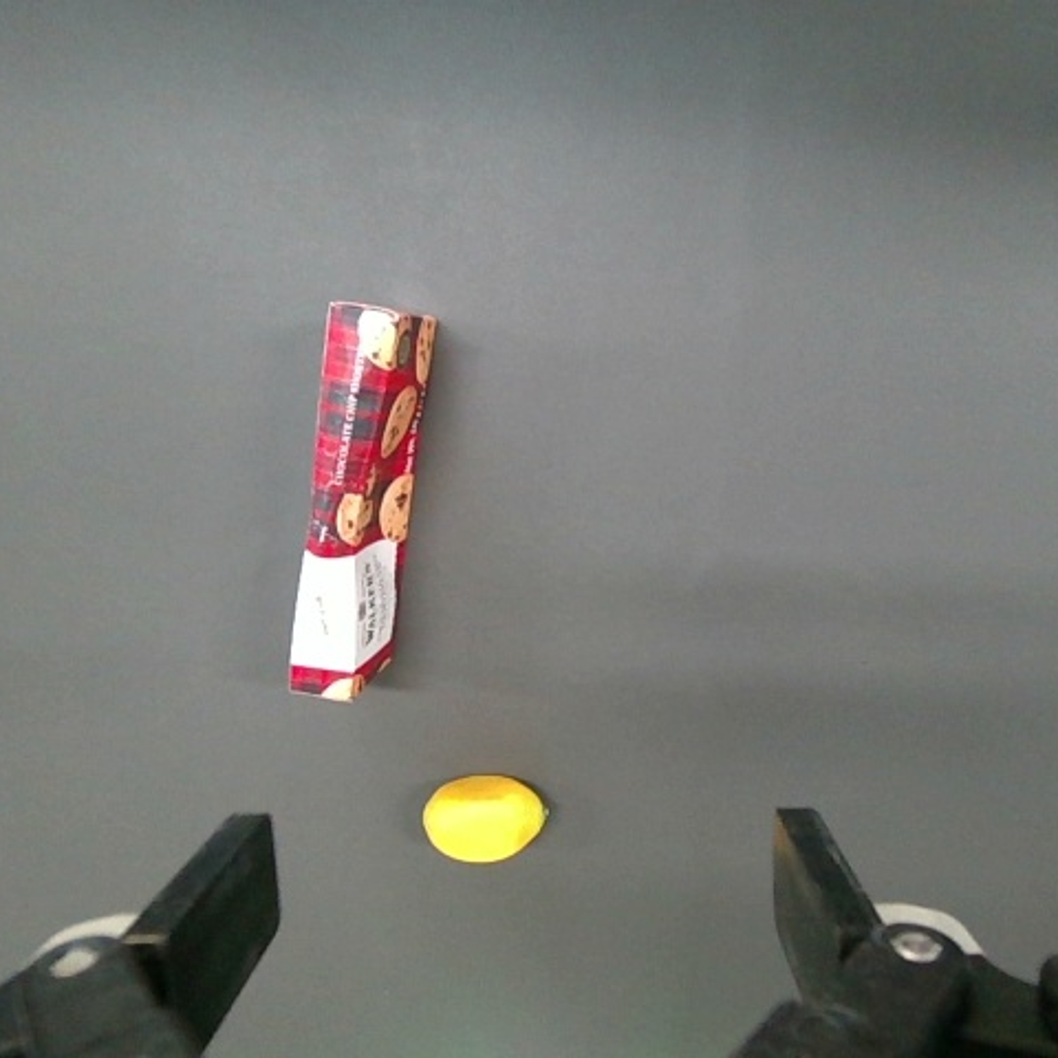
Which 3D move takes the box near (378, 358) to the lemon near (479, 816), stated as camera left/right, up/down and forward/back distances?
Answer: Right by 4.3 cm; down by 28.3 cm; forward by 10.3 cm
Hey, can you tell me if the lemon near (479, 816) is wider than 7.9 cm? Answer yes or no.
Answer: No
